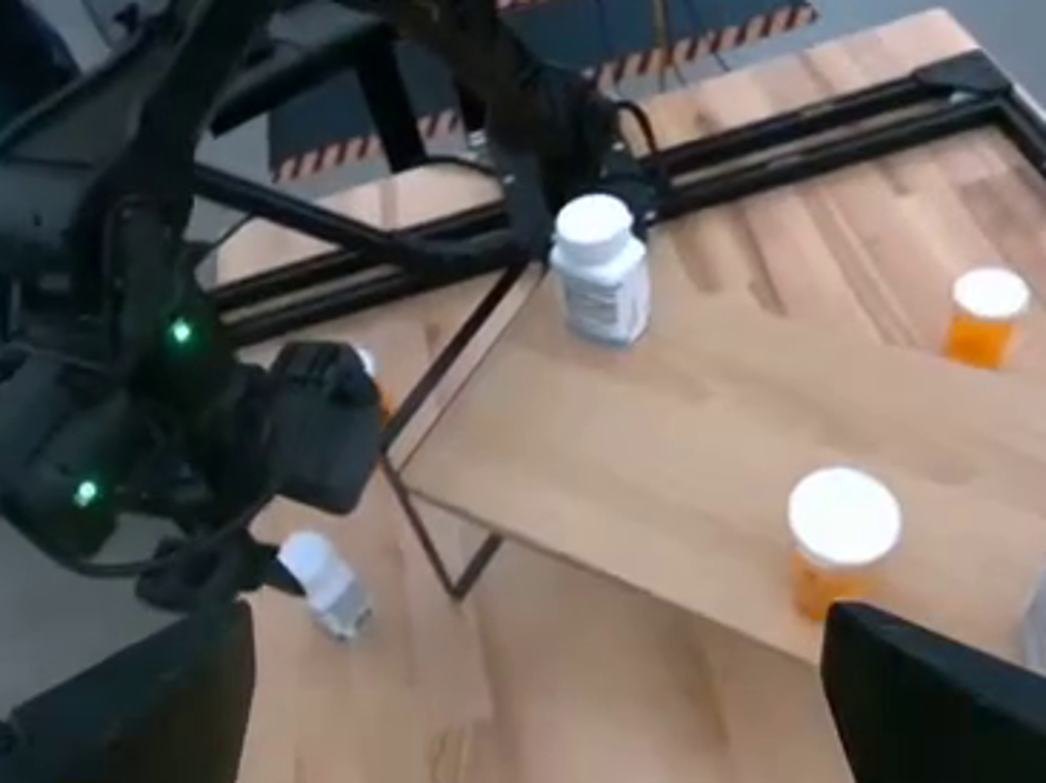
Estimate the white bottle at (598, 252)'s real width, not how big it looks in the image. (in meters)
0.048 m wide.
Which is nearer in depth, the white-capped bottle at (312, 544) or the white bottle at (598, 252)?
The white bottle sits closer.
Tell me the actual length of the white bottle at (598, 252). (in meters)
Approximately 0.088 m.
